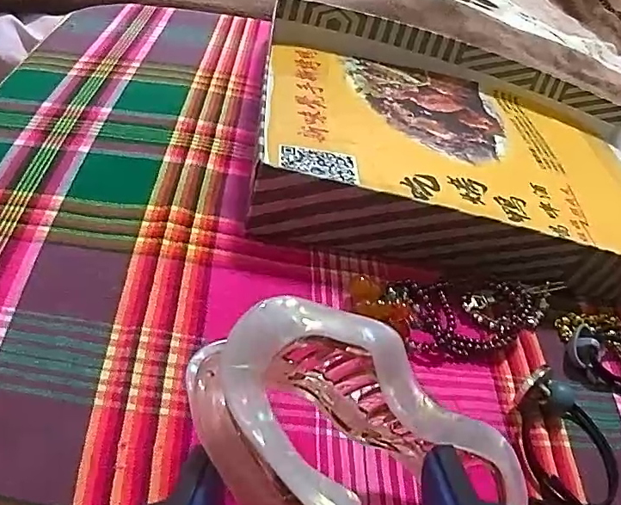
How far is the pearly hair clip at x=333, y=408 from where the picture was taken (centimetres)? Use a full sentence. The camera is separated from the pearly hair clip at x=333, y=408 by 12.0 centimeters.
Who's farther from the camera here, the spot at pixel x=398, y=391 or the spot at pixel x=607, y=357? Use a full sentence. Checking the spot at pixel x=398, y=391 against the spot at pixel x=607, y=357, the farther from the camera turns out to be the spot at pixel x=607, y=357.
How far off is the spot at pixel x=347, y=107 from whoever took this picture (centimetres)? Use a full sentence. Relative to the camera, the spot at pixel x=347, y=107 sits at a depth of 31.1 centimeters.
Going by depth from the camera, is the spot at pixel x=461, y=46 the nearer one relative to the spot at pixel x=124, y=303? No
